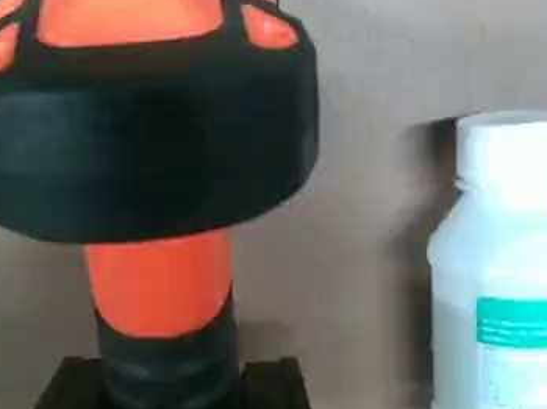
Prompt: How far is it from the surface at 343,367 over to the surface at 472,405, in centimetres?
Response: It's about 4.8 centimetres.

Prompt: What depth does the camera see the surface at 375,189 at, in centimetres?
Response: I'd estimate 19.8 centimetres.

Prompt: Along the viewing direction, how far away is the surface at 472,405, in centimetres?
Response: I'd estimate 17.8 centimetres.

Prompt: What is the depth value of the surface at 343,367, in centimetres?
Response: Approximately 21.3 centimetres.

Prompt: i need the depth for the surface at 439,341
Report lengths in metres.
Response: Roughly 0.186 metres.

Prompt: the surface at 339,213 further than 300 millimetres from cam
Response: nope

